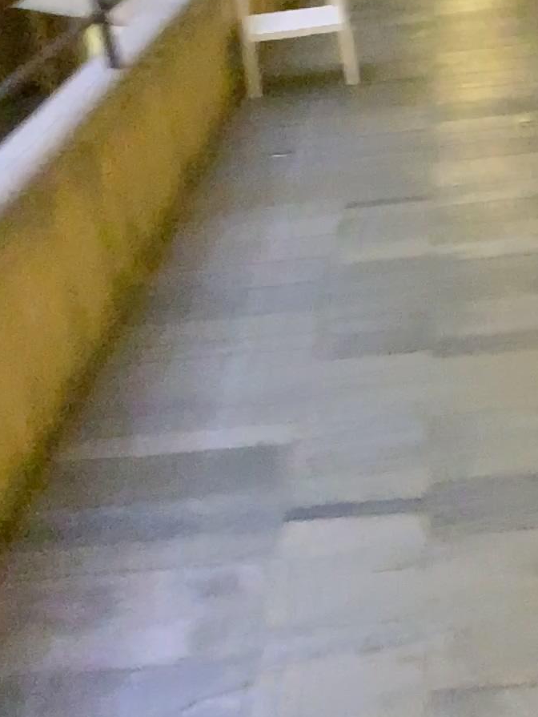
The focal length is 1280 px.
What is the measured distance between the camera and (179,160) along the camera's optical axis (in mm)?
4572

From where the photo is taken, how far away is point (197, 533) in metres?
2.63

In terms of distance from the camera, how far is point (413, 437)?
284 cm

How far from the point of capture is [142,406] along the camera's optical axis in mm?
3176

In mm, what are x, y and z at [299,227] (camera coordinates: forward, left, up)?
(4225, -102, 434)

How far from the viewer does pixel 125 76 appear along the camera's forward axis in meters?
4.14

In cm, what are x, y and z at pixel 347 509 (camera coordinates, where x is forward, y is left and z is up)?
(262, -16, -31)

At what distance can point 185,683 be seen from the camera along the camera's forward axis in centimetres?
220

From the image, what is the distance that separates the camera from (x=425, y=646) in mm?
2184

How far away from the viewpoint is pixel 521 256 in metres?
3.70

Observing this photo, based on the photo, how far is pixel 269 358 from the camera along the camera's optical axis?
333cm
